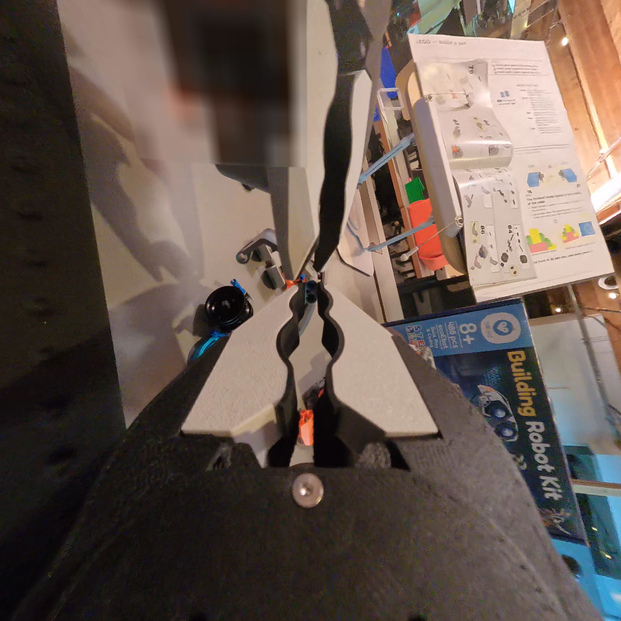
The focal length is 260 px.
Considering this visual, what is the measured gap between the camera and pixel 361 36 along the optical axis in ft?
0.38

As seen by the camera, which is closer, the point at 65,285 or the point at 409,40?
the point at 65,285

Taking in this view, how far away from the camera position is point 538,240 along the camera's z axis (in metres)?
0.42

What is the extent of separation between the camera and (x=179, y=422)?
0.07 m

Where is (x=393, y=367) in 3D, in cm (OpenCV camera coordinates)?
(2.6, 1.8, 8.2)

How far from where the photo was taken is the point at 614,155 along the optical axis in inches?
152.76

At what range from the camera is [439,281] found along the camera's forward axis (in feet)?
4.69

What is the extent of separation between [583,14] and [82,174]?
7327mm

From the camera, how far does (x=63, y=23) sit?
0.528 feet

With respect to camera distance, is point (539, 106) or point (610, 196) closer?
point (539, 106)

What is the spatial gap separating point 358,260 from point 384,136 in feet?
5.59

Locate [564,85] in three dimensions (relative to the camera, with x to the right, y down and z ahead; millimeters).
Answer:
(4608, -4075, 4720)

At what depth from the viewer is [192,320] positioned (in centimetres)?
19.1

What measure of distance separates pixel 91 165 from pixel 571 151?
0.68m

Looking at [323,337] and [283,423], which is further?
[323,337]

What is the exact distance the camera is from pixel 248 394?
0.07 m

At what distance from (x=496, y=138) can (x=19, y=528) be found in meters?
0.61

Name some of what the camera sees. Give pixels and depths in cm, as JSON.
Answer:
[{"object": "stand", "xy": [436, 162], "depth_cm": 38.2}, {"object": "small dark two-hole connector", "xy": [310, 293], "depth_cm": 14.2}, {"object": "black wheel", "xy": [228, 307], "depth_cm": 19.4}, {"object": "kit box", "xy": [504, 386], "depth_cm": 36.6}]
